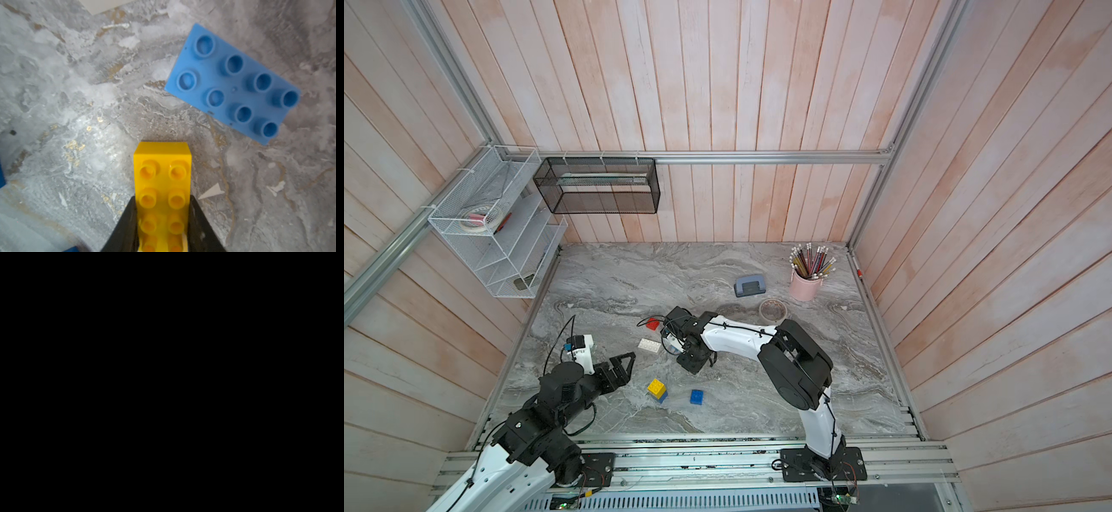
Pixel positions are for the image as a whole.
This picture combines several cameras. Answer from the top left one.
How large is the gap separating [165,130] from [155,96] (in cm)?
2.2

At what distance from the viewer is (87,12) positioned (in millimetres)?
78

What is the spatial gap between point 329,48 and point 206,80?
8.8 centimetres

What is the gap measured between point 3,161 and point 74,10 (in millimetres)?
105

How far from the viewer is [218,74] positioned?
2.82 inches

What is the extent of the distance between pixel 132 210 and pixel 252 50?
0.377 feet

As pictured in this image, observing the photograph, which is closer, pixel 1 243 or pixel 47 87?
pixel 47 87

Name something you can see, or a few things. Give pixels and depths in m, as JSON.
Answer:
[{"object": "long yellow studded plastic brick", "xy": [161, 170], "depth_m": 0.078}]

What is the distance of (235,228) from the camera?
4.73 inches

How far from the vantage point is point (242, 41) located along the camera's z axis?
0.09m

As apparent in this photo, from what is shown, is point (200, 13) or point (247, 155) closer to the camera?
point (200, 13)

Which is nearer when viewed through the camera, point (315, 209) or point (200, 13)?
point (200, 13)

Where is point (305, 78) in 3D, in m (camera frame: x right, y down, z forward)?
(0.090, -0.029, 0.095)

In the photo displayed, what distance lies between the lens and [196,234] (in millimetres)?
70

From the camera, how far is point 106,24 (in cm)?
8.0

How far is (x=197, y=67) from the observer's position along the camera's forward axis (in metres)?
0.07

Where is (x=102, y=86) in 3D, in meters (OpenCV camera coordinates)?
(-0.042, -0.023, 0.087)

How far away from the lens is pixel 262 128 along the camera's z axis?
2.96 inches
